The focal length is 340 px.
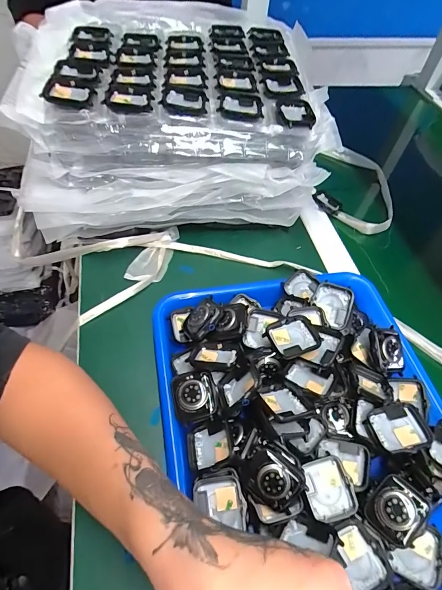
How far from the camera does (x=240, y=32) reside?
456 mm

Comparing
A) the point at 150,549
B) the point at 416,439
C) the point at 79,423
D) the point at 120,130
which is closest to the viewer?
the point at 150,549

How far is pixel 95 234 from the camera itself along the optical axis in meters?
0.428

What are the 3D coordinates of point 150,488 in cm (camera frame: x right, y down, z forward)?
(-4.0, 11.0, 19.0)

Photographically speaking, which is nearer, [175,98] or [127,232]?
[175,98]

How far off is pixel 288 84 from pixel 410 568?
0.470 meters

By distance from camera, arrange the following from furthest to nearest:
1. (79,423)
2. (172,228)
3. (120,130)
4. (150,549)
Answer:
(172,228), (120,130), (79,423), (150,549)

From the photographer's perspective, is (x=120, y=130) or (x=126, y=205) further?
(x=126, y=205)

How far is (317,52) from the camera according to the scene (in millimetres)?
1192

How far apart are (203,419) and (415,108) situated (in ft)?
2.891

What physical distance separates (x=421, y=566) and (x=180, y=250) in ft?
1.232

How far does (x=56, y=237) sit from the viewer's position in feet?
1.325

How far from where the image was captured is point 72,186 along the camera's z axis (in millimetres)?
388

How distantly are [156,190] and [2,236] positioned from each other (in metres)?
0.647

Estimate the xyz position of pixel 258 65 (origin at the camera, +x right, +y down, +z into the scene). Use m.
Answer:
(0.045, -0.276, 0.412)

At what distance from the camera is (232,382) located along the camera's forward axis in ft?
0.989

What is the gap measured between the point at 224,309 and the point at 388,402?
0.164 meters

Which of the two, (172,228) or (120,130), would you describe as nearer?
(120,130)

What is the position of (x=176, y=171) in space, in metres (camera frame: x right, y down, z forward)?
(-0.050, -0.139, 0.383)

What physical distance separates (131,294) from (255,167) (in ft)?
0.660

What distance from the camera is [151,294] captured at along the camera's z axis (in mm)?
408

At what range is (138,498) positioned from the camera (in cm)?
18.6

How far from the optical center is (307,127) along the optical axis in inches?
13.94
